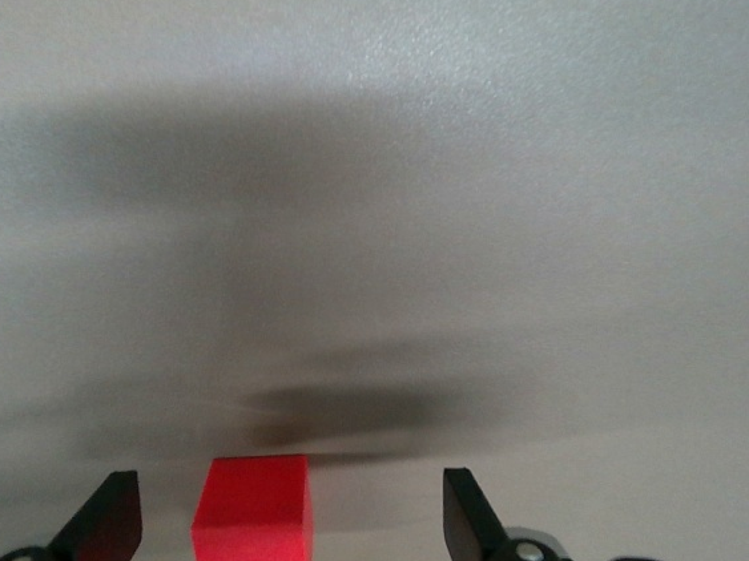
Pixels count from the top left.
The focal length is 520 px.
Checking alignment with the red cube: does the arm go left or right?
left
